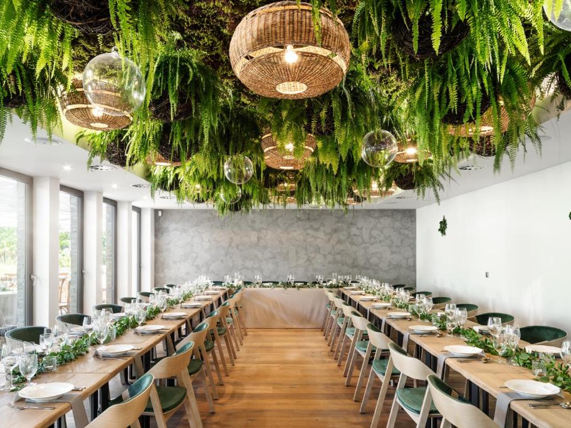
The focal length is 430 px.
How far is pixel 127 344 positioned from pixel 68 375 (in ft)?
2.68

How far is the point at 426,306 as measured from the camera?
18.2 feet

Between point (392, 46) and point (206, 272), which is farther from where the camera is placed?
point (206, 272)

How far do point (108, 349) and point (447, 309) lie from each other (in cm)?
318

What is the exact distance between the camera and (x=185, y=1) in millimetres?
2597

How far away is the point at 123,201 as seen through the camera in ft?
34.0

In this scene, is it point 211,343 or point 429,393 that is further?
point 211,343

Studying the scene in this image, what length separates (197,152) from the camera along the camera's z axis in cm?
395

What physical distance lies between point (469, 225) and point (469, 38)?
7346mm

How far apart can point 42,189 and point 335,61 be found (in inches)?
254

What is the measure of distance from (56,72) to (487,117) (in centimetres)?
258

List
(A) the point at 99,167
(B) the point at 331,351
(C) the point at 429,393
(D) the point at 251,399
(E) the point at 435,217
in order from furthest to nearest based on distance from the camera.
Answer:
(E) the point at 435,217
(B) the point at 331,351
(A) the point at 99,167
(D) the point at 251,399
(C) the point at 429,393

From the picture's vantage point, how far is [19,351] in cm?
271

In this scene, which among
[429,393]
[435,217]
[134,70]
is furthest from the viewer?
[435,217]

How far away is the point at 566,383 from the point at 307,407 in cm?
278

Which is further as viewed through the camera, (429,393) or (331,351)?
(331,351)

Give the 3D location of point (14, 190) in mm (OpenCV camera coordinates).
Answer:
(-4125, -362, 6522)

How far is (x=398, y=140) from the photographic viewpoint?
4.11 meters

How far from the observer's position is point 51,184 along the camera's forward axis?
6.93 metres

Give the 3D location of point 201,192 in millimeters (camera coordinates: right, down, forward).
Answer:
(-1287, -326, 6595)

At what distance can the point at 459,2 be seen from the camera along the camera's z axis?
150 cm

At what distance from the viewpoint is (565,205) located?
5760 millimetres

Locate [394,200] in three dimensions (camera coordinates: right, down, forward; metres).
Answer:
(2.60, -0.31, 10.30)
